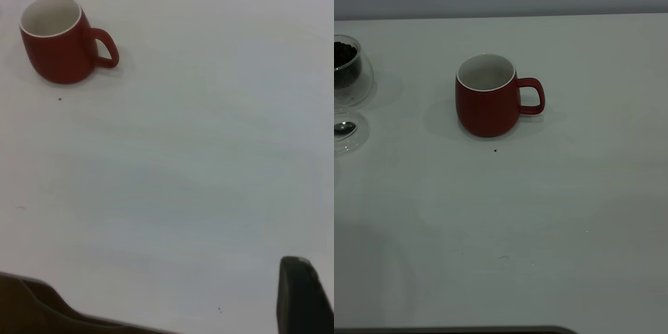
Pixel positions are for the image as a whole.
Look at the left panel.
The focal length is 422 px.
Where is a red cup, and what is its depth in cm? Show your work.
Pixel: (58, 52)
Edges: (27, 53), (92, 27)
Apparent size = √((92 − 27)² + (53 − 27)²) = 70 px
Physical size ≈ 9.1 cm
Depth = focal length × physical size ÷ apparent size = 422 × 9.1 ÷ 70 = 54.9 cm
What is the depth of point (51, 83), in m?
0.60
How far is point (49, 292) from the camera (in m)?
0.46
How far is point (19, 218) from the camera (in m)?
0.50
